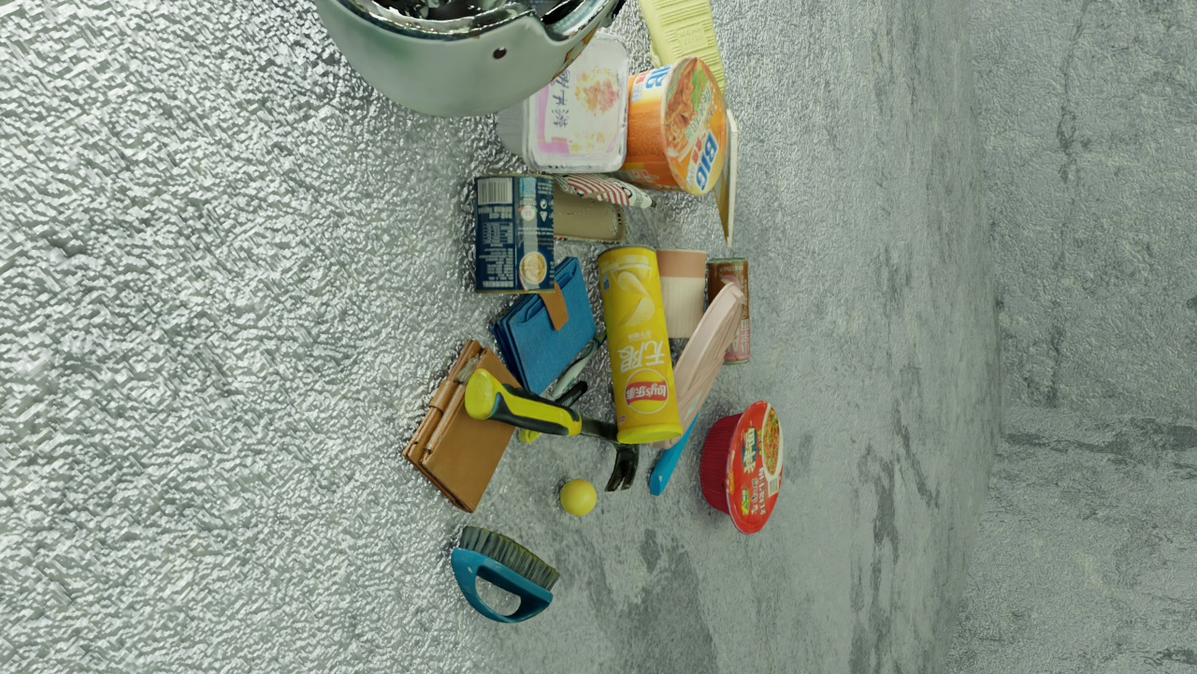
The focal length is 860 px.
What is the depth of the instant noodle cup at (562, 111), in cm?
84.9
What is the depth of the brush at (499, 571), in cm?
83.0
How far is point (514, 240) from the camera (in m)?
0.771
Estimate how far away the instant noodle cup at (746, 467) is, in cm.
125.0
